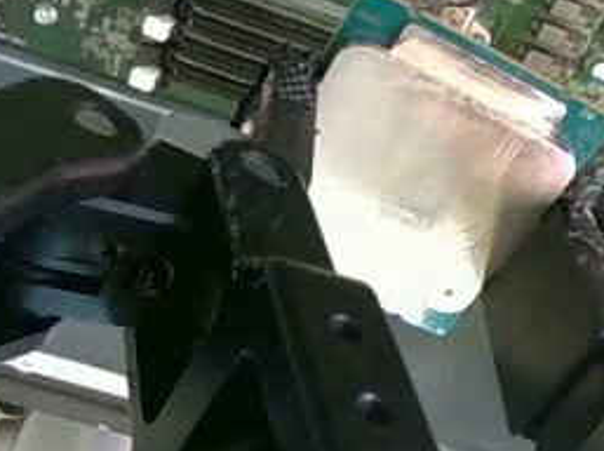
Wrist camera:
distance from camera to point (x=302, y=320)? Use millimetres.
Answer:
Estimated at 84 millimetres.
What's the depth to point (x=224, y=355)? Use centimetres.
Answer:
That's 9.4 centimetres.
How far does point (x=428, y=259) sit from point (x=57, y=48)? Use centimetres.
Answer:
It's about 22.9 centimetres.
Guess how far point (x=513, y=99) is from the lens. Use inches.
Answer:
The camera is 5.7 inches from point (x=513, y=99).
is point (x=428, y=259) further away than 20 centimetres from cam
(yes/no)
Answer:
no
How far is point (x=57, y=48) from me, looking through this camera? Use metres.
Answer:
Roughly 0.342 metres.
